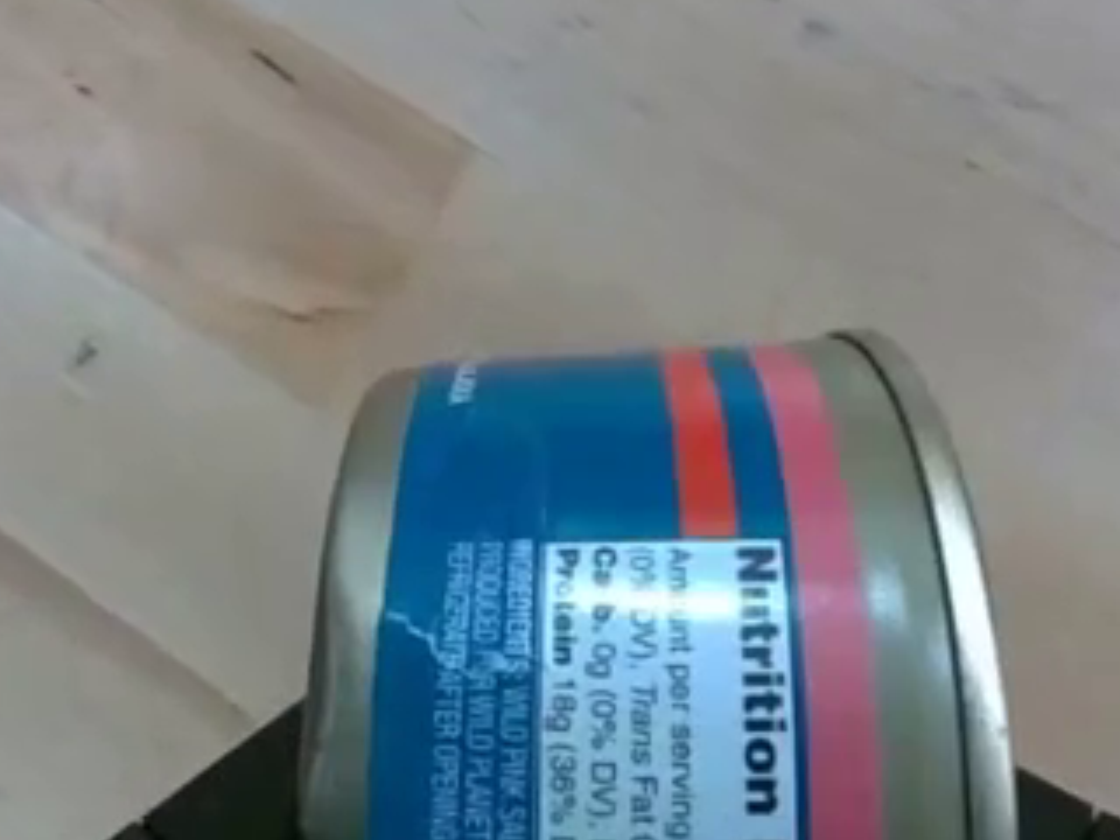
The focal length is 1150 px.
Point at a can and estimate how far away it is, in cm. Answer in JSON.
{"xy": [663, 817], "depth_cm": 7.0}
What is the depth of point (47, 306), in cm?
17.3
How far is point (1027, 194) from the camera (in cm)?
14.0
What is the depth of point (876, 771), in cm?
7.0
